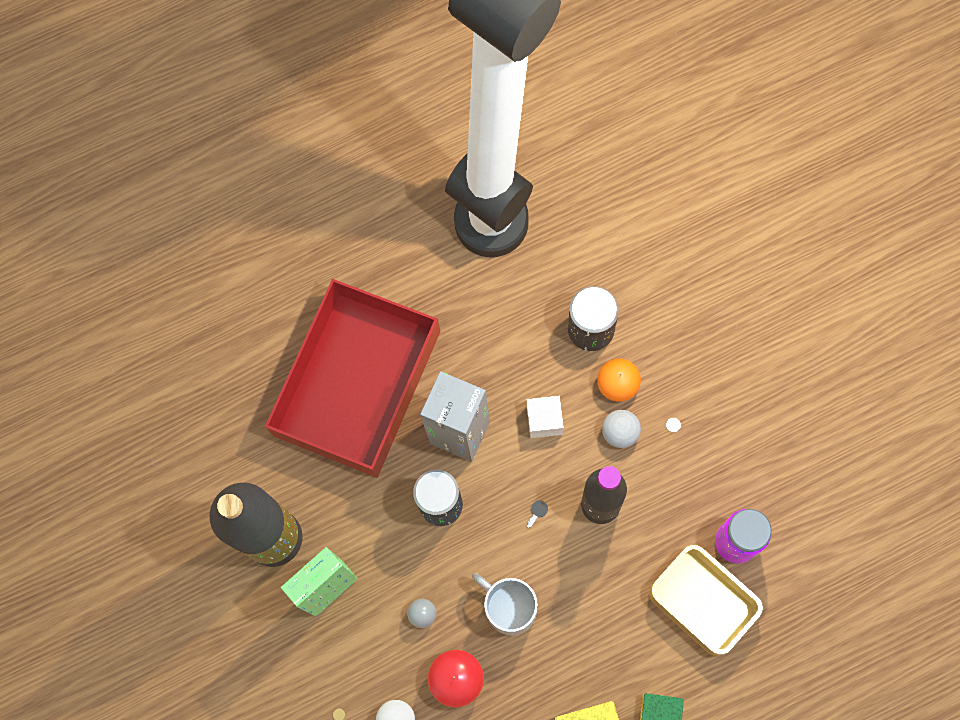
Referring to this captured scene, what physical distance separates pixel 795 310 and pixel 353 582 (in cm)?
80.8

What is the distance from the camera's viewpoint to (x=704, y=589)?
1955mm

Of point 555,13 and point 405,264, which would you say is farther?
point 405,264

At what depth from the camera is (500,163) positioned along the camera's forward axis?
1847 millimetres

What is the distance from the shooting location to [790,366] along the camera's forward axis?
6.707ft

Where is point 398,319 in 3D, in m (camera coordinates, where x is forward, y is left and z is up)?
(2.086, 0.130, 0.064)

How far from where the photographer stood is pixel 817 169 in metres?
2.131

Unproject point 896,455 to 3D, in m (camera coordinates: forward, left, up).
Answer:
(2.001, -0.636, -0.146)

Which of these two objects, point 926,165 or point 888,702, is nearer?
point 888,702

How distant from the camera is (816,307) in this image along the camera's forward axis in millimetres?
2068

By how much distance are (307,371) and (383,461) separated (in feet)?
0.630

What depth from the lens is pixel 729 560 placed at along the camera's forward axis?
1950mm

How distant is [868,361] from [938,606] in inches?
15.10

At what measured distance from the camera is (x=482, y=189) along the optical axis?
1.922 m

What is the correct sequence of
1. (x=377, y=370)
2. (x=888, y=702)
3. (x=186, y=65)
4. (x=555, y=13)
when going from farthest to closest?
1. (x=186, y=65)
2. (x=377, y=370)
3. (x=888, y=702)
4. (x=555, y=13)

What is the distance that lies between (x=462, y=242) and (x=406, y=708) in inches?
28.66

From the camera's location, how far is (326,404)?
2.053 meters
